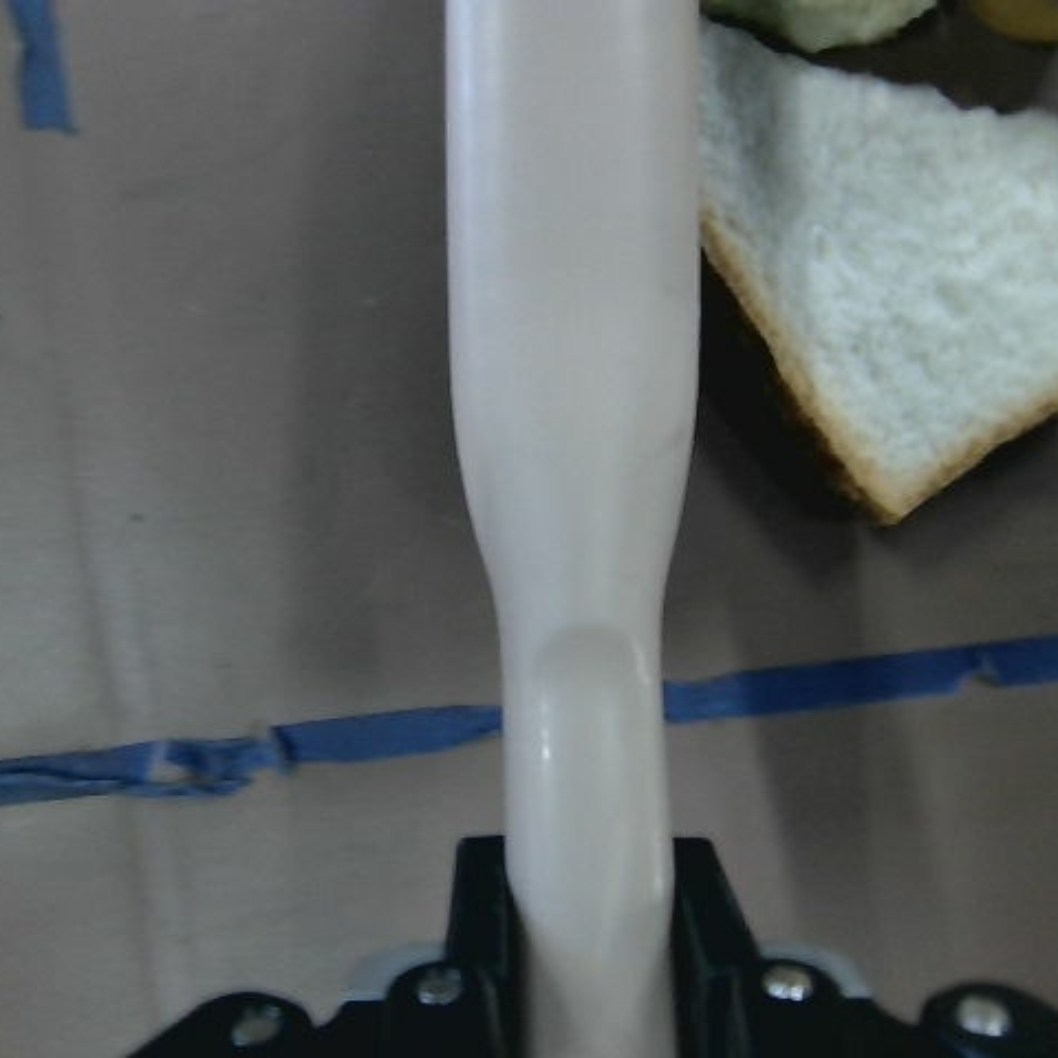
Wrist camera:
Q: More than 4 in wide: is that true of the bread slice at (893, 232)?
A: no
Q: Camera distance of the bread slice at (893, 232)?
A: 7.5 in
